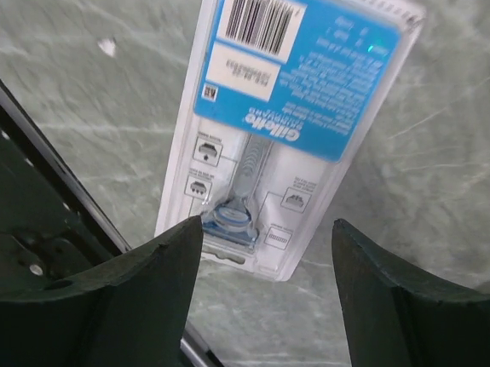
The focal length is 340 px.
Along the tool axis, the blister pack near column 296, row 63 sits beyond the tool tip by 6 centimetres.
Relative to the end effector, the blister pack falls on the right.
